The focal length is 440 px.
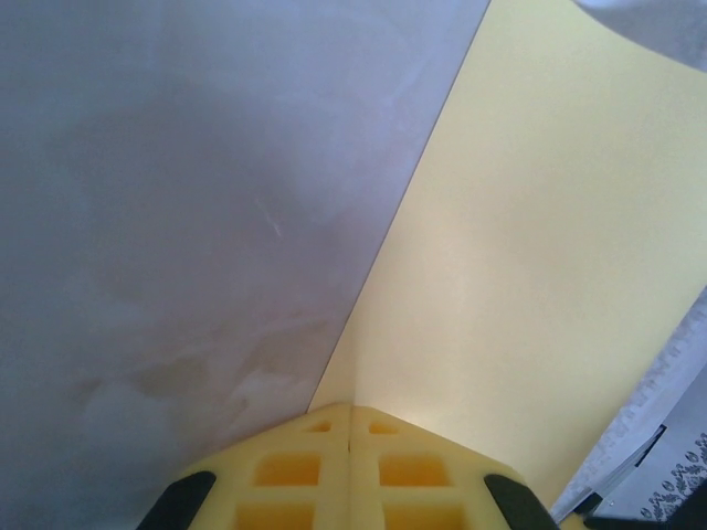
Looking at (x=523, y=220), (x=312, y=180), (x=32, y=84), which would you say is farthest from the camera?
(x=523, y=220)

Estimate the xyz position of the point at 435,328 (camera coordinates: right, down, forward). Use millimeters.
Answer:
(19, 13, 95)

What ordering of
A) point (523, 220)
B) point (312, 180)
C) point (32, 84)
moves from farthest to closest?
point (523, 220)
point (312, 180)
point (32, 84)

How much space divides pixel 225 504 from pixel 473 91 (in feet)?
0.230

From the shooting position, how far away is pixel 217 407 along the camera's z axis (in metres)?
0.071

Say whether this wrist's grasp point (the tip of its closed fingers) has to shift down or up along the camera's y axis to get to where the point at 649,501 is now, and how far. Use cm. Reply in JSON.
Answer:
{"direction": "down", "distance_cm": 30.2}

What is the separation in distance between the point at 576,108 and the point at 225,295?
0.072 metres

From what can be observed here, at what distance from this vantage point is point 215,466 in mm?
66

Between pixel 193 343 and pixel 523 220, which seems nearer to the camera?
pixel 193 343

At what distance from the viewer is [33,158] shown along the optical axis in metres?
0.041

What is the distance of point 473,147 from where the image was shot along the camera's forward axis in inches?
2.92

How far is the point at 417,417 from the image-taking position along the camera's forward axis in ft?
0.365

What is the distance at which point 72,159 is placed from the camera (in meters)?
0.043

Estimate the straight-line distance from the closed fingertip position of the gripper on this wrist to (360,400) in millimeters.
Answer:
6

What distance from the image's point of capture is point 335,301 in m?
0.076

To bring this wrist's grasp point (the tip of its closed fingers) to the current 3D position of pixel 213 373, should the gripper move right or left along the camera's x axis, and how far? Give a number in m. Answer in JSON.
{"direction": "left", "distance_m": 0.021}

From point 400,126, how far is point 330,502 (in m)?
0.054

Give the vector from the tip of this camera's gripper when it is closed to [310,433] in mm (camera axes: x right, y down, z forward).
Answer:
(-7, -5, -17)

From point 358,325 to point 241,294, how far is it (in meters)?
0.027

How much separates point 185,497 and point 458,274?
6.2 cm

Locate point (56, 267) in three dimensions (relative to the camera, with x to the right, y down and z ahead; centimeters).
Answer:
(-3.1, 0.0, 4.7)

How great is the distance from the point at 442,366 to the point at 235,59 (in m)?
0.082

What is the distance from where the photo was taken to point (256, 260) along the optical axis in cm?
6.2

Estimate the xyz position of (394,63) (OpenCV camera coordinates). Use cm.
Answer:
(0.7, -2.8, 5.9)

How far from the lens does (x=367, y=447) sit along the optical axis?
72 mm

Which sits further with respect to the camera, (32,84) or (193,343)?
(193,343)

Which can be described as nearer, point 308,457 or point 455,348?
point 308,457
